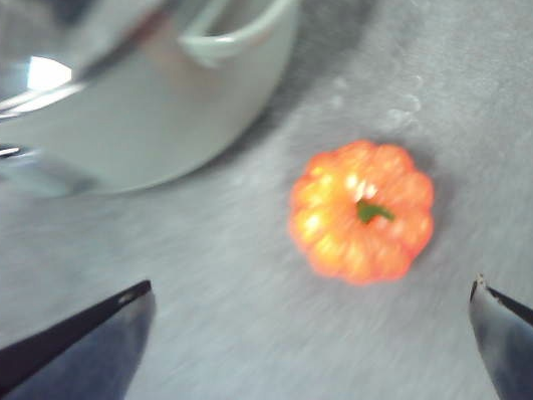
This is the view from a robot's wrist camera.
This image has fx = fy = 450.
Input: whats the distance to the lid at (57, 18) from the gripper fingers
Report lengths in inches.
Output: 12.7 in.
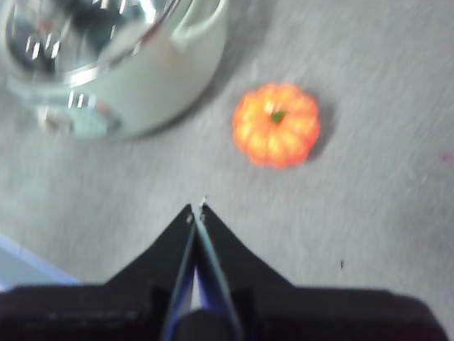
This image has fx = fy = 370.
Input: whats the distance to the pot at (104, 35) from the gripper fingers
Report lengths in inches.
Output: 16.5 in.
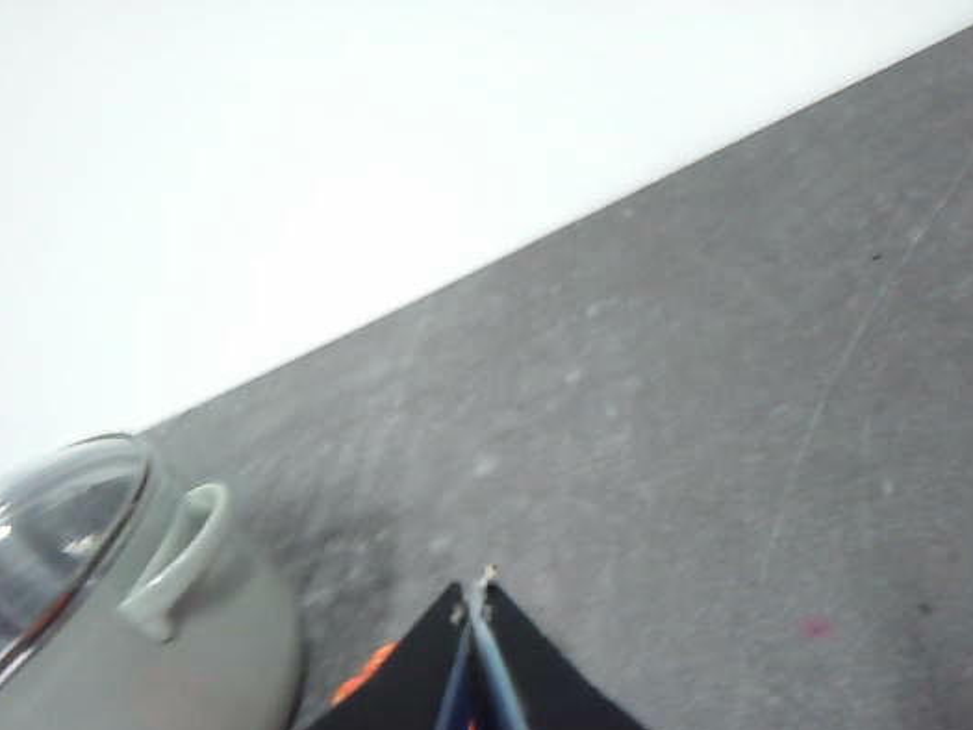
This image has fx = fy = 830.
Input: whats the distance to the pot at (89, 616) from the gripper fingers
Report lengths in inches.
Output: 9.5 in.
